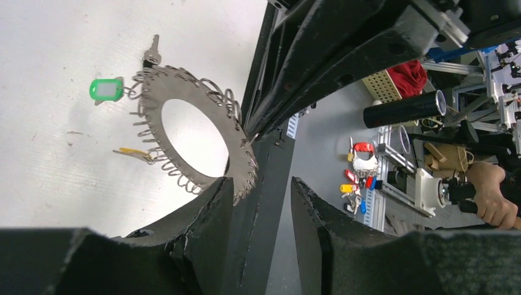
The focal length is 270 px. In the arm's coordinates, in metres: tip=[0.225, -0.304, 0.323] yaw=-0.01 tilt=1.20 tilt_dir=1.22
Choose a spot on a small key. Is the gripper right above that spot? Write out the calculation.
Small key: pixel (152, 56)
Going straight down, the gripper lands at: (124, 194)
Gap right in the picture ~ 0.017 m
Gap up in the picture ~ 0.213 m
Picture right, in the arm's axes = (cos(yaw), sin(yaw)) = (cos(-0.01), sin(-0.01)) = (1.000, -0.010)
Picture up, in the arm's axes = (-sin(yaw), cos(yaw)) = (0.010, 1.000)
Move = gap right * picture right + gap up * picture up = 0.017 * (1.000, -0.010) + 0.213 * (0.010, 1.000) = (0.019, 0.213) m
New position = tip + move = (0.225, -0.304) + (0.019, 0.213) = (0.244, -0.091) m
Length of the move = sqrt(0.019**2 + 0.213**2) = 0.214 m
Lined up (within 0.02 m)? 0.214 >= 0.02, so no
